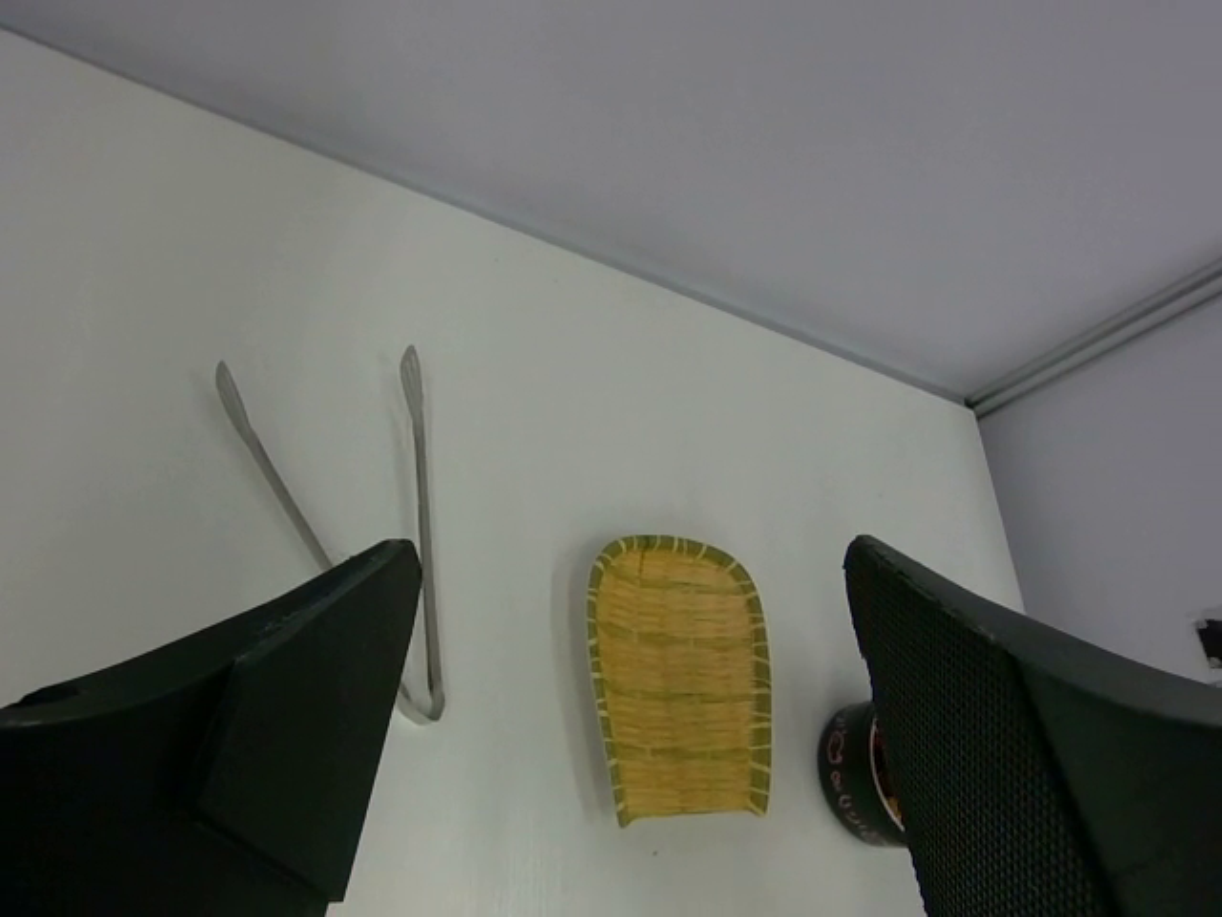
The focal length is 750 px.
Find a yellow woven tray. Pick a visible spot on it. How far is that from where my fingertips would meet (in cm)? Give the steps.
Where the fingertips would meet: at (625, 555), depth ≈ 14.9 cm
Yellow woven tray: at (680, 669), depth ≈ 59.8 cm
Ahead = object depth - fingertip depth = 59.8 - 14.9 = 44.9 cm
Right of the fingertips ≈ 4.7 cm
Down from the fingertips ≈ 14.9 cm
Total distance = √(ahead² + right² + down²) = √(44.9² + 4.7² + 14.9²) = 47.5 cm
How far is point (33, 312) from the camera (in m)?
0.472
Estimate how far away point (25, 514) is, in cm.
42.6
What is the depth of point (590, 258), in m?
0.766
